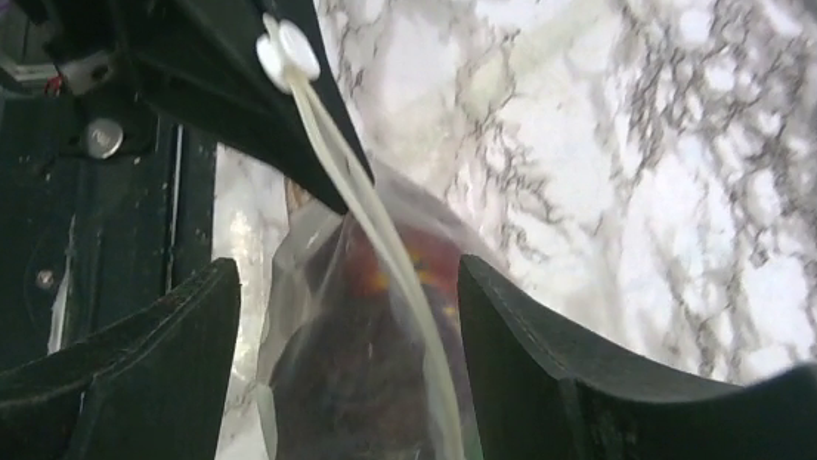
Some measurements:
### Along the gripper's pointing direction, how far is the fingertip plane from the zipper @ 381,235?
1.6 cm.

